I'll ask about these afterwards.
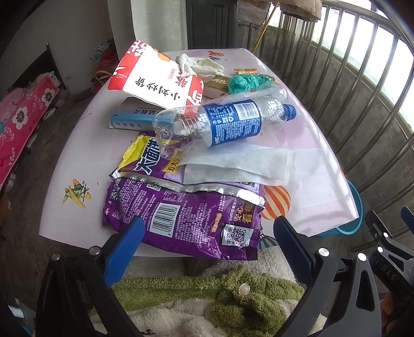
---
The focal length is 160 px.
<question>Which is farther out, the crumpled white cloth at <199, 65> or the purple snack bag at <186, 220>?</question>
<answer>crumpled white cloth</answer>
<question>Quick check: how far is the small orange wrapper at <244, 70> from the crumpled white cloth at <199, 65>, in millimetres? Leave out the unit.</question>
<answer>157</answer>
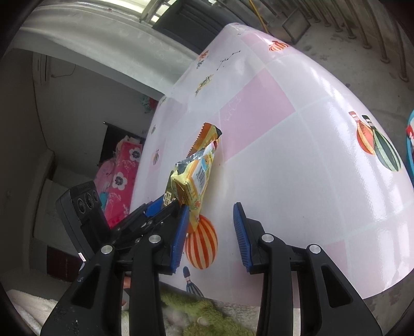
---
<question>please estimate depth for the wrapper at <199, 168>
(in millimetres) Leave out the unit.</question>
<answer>133</answer>
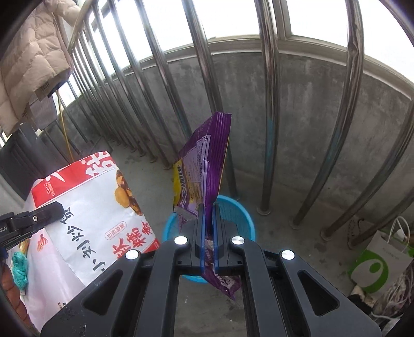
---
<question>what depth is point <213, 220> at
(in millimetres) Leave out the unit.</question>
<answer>98</answer>
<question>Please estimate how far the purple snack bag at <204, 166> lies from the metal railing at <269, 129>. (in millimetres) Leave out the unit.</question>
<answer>276</answer>
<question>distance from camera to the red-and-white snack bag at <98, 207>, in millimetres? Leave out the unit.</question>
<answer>159</answer>
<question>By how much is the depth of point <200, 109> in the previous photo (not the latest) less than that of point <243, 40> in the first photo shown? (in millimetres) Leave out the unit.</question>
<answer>856</answer>
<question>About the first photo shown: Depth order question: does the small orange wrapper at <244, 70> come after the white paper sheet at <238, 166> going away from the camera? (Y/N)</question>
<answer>Y</answer>
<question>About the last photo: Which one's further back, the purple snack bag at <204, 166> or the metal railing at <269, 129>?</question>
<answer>metal railing</answer>
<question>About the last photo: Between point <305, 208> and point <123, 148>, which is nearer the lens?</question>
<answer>point <305, 208></answer>
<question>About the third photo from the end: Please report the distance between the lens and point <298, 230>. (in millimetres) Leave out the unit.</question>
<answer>174</answer>
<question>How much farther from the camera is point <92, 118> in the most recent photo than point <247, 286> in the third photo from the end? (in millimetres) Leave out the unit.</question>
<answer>1060</answer>
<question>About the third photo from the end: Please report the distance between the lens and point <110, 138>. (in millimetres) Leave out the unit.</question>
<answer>252</answer>
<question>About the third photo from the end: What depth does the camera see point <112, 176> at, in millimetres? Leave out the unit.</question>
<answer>191</answer>
